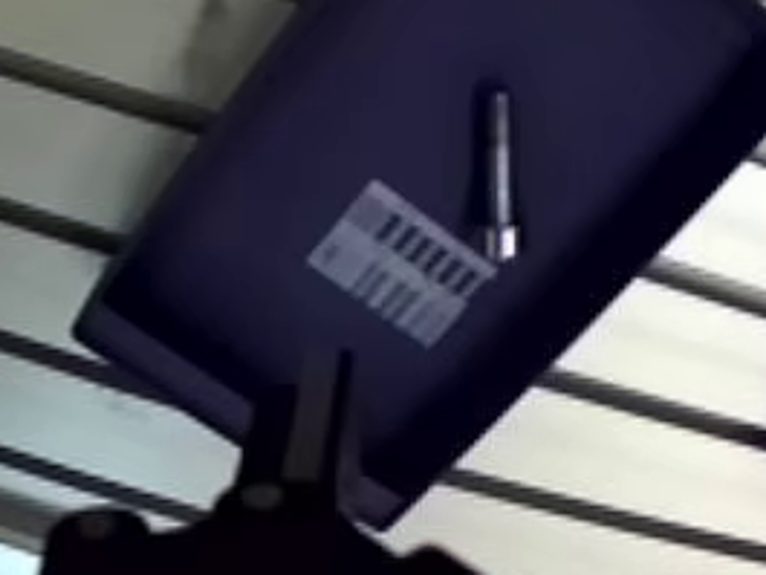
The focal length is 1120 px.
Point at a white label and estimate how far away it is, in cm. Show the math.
Pixel: (388, 255)
Endpoints: (342, 221), (460, 308)
Apparent span = √((460 - 342)² + (308 - 221)²) = 147 px
Real span ≈ 4.8 cm
Distance = focal length · real span / apparent span = 1120 · 4.8 / 147 = 36.6 cm
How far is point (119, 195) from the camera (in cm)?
34.9
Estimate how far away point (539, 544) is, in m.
0.409
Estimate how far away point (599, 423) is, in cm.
38.7
